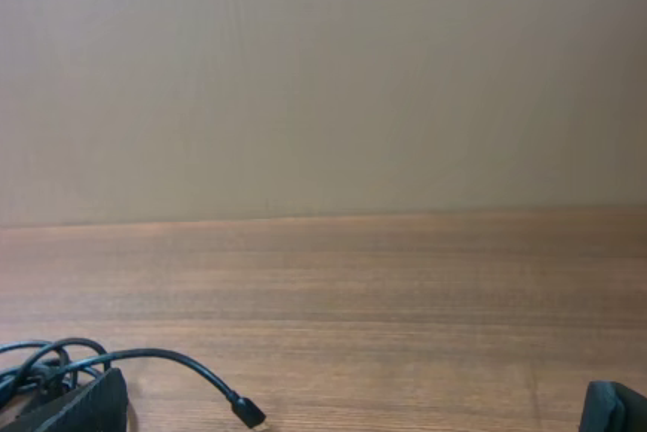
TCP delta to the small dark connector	0.079m left / 0.173m down / 0.169m forward.
